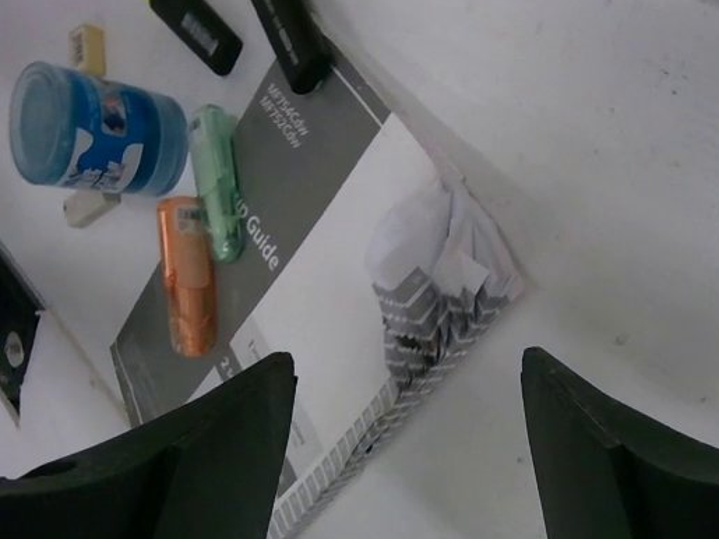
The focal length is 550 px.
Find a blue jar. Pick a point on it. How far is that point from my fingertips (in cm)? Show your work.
Where the fingertips would meet: pixel (407, 361), depth ~ 14.9 cm
Blue jar: pixel (97, 126), depth ~ 28.7 cm
Forward = object depth - fingertip depth = 28.7 - 14.9 = 13.8 cm
Right of the fingertips ~ -16.8 cm
Down from the fingertips ~ -10.5 cm
Straight-line distance = sqrt(forward**2 + right**2 + down**2) = sqrt(13.8**2 + (-16.8)**2 + (-10.5)**2) = 24.1 cm
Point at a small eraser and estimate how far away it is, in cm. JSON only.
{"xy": [83, 46], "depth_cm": 37.0}
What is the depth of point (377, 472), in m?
0.259
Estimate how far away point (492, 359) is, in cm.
22.6
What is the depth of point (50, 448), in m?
0.438
